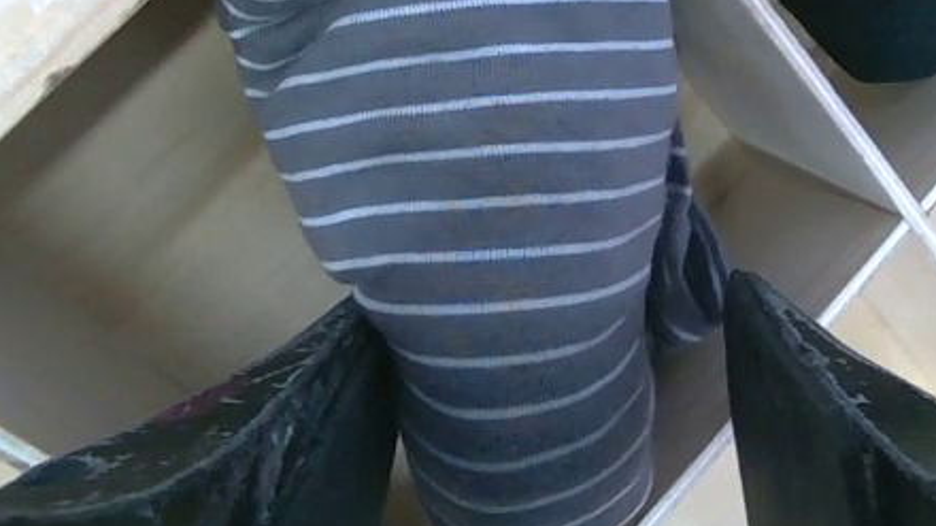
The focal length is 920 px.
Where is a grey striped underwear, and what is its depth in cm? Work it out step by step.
Pixel: (449, 18)
Edge pixels: (313, 248), (678, 100)
Apparent size = sqrt((678 - 313)^2 + (248 - 100)^2) = 394 px
Actual size: about 5.1 cm
Distance = focal length * actual size / apparent size = 920 * 5.1 / 394 = 11.9 cm
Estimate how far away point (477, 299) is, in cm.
11.6
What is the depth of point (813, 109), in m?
0.15
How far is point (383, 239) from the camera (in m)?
0.12
